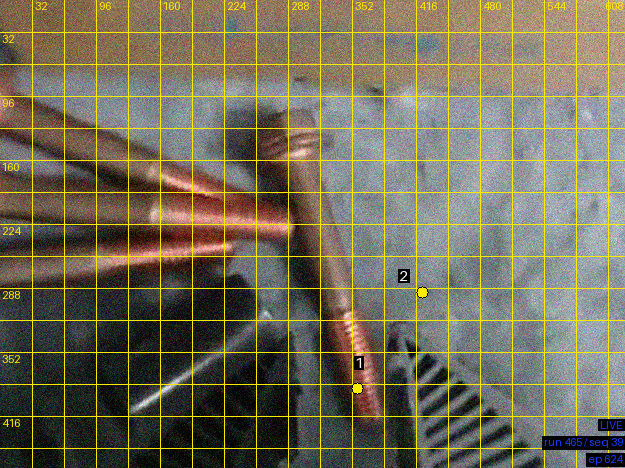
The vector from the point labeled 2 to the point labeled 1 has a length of 3.0 centimetres.
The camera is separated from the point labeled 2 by 18.2 centimetres.
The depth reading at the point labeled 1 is 16.8 centimetres.
